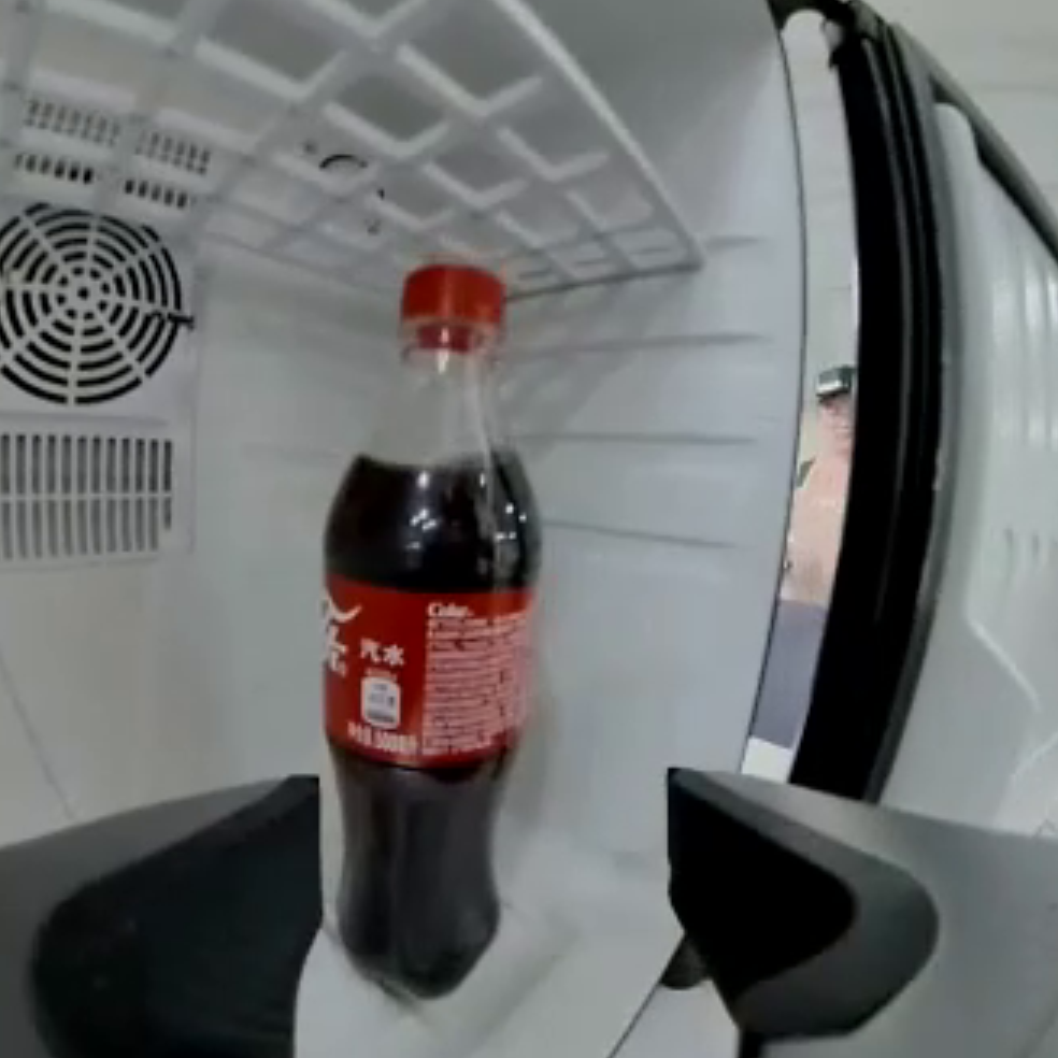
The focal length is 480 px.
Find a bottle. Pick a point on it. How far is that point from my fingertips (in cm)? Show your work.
Where the fingertips would meet: pixel (534, 764), depth ~ 11.0 cm
Bottle: pixel (430, 520), depth ~ 11.7 cm
Forward = object depth - fingertip depth = 11.7 - 11.0 = 0.7 cm
Right of the fingertips ~ -2.5 cm
Down from the fingertips ~ -5.8 cm
Distance = sqrt(forward**2 + right**2 + down**2) = sqrt(0.7**2 + (-2.5)**2 + (-5.8)**2) = 6.4 cm
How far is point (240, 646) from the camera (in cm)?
22.4
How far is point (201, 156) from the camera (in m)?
0.16
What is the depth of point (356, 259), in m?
0.20
